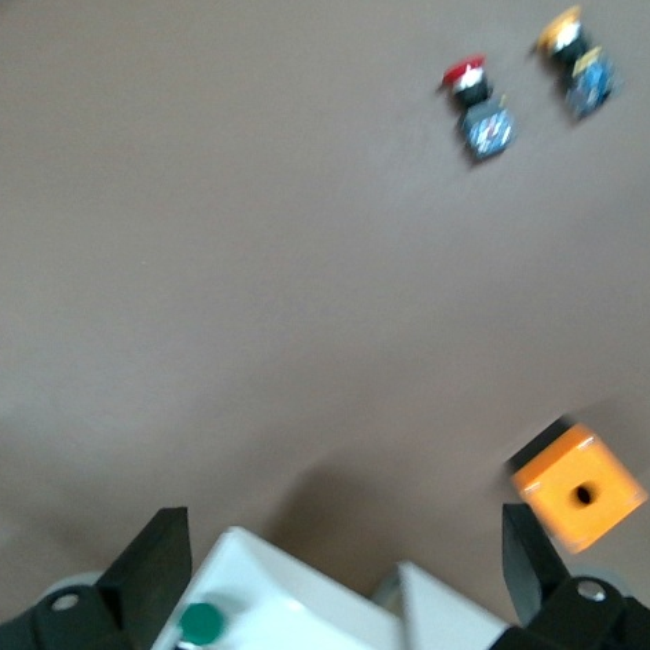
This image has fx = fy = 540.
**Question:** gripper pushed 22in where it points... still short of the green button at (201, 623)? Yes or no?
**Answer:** no

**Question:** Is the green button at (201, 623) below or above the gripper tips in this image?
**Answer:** below

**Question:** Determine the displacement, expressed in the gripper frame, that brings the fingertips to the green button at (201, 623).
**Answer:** left: 0.128m, down: 0.206m and forward: 0.232m

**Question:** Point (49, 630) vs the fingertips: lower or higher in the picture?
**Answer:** lower

